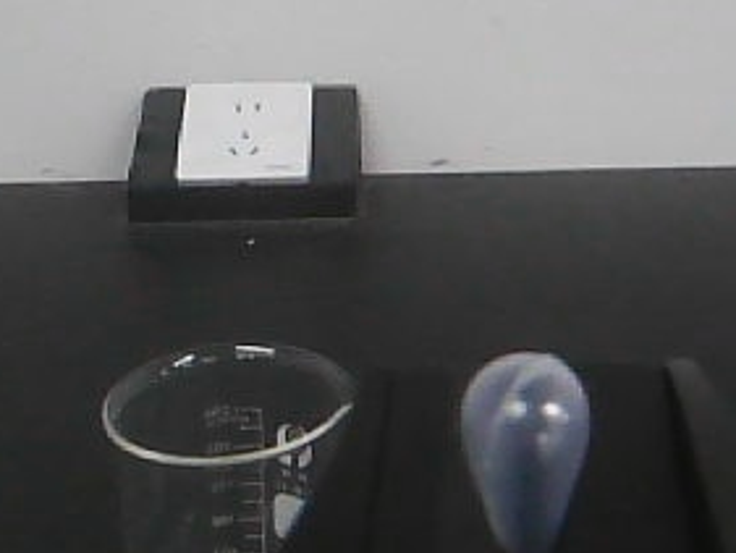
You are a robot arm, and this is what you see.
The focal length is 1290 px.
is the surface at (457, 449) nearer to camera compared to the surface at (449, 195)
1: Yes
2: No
1
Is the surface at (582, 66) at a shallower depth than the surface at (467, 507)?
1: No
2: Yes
1
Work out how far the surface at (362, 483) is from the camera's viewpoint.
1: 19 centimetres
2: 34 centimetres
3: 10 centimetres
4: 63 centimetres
3
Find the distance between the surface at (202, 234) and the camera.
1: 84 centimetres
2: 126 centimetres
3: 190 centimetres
1
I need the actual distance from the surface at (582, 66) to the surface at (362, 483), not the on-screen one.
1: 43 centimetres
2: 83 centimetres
2
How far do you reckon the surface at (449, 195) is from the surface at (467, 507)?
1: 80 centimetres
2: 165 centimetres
1
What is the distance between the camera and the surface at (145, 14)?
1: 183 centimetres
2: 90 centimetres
2
